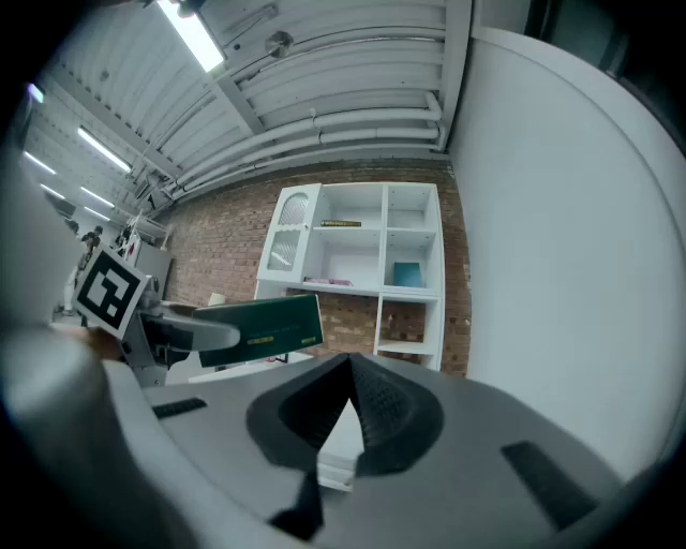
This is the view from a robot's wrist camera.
In camera coordinates, the pack at (x=263, y=326) has a depth of 17.9 cm.
In this photo, of pixel (x=307, y=235) and pixel (x=308, y=179), the more distant one is pixel (x=308, y=179).
How much farther pixel (x=217, y=262) is than pixel (x=396, y=252) from the camera: 46.1 cm.
Between the pack at (x=263, y=326) and pixel (x=375, y=213), the distance is 108.2 cm.
The camera is separated from pixel (x=375, y=213) by 109.7 cm.
Measured from the camera, pixel (x=392, y=150) is 133.1 cm away.
In the real scene, pixel (x=307, y=235) and pixel (x=392, y=150) are separated by 128.0 cm, point to point.
